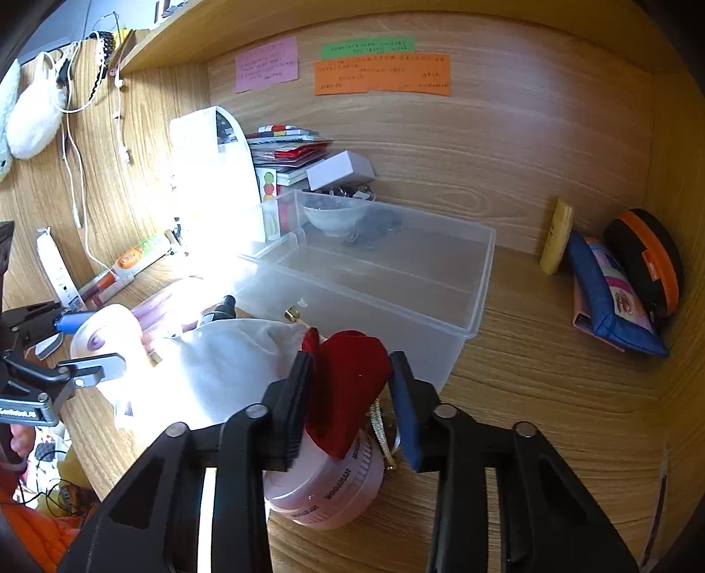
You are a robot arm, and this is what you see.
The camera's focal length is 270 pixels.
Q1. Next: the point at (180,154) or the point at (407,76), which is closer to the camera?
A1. The point at (407,76)

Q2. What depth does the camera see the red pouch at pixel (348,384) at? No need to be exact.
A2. 104 millimetres

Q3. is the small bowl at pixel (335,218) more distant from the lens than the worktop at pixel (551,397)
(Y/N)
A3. Y

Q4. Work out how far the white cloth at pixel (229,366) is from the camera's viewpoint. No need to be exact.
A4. 139 millimetres

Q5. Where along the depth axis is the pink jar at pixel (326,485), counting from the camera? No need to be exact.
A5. 87 millimetres

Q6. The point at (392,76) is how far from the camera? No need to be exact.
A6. 285 millimetres

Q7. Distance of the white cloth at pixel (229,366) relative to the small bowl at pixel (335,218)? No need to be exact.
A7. 246 millimetres

